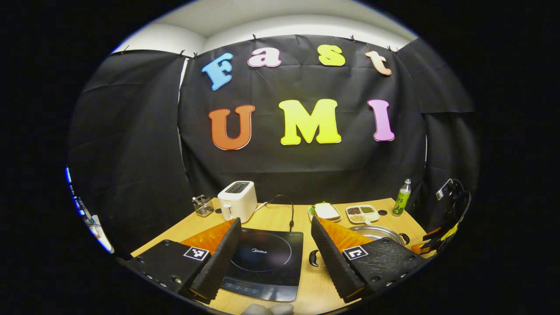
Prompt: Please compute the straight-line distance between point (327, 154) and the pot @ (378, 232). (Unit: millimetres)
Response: 520 mm.

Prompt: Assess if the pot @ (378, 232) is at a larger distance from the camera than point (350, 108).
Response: No.

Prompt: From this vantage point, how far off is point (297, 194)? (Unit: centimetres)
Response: 76.9 cm.

